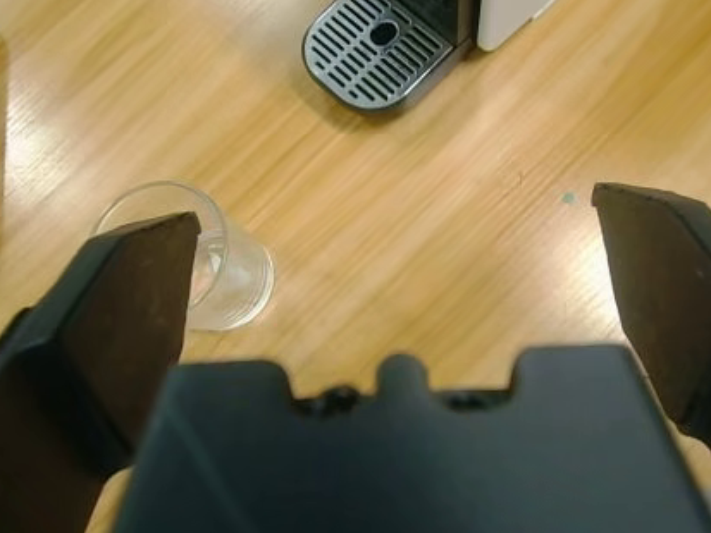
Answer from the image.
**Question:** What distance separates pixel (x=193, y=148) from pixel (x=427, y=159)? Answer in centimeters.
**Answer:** 16.2 cm.

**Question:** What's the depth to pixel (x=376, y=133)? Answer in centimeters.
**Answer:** 34.2 cm.

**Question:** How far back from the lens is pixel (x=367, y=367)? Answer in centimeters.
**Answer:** 31.2 cm.

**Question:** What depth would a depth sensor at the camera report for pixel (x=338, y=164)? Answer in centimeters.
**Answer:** 34.2 cm.

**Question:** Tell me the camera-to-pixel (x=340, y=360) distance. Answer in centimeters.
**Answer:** 31.6 cm.

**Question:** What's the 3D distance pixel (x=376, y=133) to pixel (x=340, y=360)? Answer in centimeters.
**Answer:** 15.1 cm.

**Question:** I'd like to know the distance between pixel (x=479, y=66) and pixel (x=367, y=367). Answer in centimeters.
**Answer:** 21.4 cm.

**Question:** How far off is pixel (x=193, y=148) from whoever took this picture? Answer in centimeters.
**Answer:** 36.2 cm.

